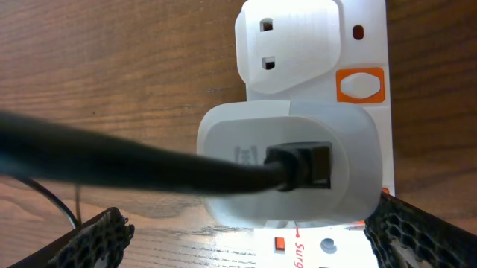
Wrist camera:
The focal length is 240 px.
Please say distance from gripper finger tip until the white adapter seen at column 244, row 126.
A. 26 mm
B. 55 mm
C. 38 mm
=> C
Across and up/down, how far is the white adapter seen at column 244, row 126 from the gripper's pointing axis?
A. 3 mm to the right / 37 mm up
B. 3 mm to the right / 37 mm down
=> A
